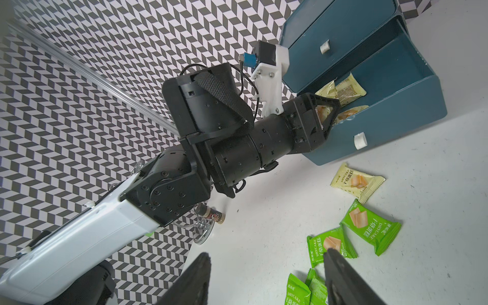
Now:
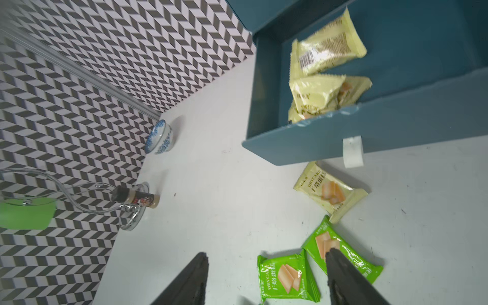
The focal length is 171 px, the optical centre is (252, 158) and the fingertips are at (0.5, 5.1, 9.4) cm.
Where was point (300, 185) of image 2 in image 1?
[335, 182]
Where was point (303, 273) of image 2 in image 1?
[342, 239]
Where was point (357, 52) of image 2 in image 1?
[361, 93]
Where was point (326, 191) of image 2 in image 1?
[354, 182]
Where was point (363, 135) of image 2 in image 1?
[365, 131]
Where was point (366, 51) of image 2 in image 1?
[366, 92]
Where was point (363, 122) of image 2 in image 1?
[363, 123]
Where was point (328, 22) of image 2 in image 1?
[340, 81]
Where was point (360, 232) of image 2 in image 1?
[382, 205]
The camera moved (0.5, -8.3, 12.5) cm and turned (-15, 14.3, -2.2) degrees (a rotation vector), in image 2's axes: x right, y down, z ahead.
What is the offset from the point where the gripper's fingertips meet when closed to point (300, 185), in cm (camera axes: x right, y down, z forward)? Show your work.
Same point in image 1: (335, 182)
Lens distortion: small
Without the rotation = (335, 182) rotated by (15, -14.3, 2.2) degrees = (287, 139)
Disparity in y = 139 - 185 = -46 px
Pixels from centre = 139 - 158 = -19 px
Depth = (focal length * move down - pixels from centre * move ahead) / disparity = (171 * (-8.3) - (-19) * 12.5) / (-46) = (-1419.3 - (-237.5)) / (-46) = -1181.8 / (-46) = 25.7 cm
Right of the camera: about 7.3 cm
Down from the camera: about 3.9 cm
Offset = (right, down, depth) - fingertips = (7.3, 3.9, 25.7) - (0.5, 5.1, 9.4) = (6.8, -1.2, 16.3) cm
Would closing now pinch that exact spot? no
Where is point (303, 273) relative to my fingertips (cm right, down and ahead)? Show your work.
Same point in image 1: (342, 239)
Lens distortion: small
Without the rotation = (342, 239) rotated by (15, -14.3, 2.2) degrees = (286, 187)
Disparity in y = 187 - 273 = -86 px
Pixels from centre = 187 - 158 = 29 px
Depth = (focal length * move down - pixels from centre * move ahead) / disparity = (171 * (-8.3) - 29 * 12.5) / (-86) = (-1419.3 - 362.5) / (-86) = -1781.8 / (-86) = 20.7 cm
Right of the camera: about 6.2 cm
Down from the camera: about 13.1 cm
Offset = (right, down, depth) - fingertips = (6.2, 13.1, 20.7) - (0.5, 5.1, 9.4) = (5.7, 8.0, 11.3) cm
Would closing now pinch that exact spot? no
